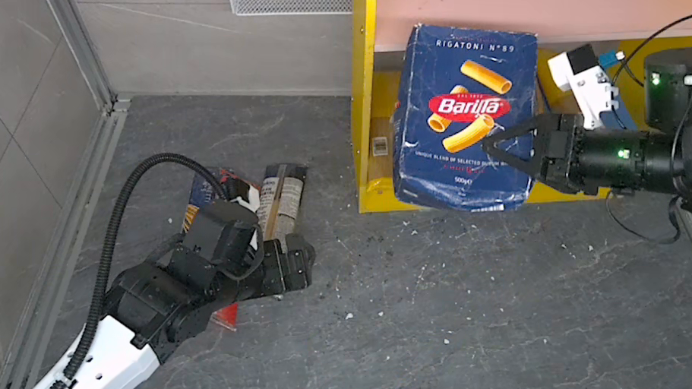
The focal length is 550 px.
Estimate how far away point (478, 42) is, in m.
0.636
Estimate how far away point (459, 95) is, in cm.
62.0
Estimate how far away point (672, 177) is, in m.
0.444
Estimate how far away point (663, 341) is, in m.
0.887
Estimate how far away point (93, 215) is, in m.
1.041
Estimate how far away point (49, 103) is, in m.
1.021
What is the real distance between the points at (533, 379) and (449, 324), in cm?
14.7
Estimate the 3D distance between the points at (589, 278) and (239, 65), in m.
0.788
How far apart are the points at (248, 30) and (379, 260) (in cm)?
52.8
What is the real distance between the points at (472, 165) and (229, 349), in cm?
52.7
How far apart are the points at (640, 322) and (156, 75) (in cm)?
105.2
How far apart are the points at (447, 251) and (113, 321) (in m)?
0.631
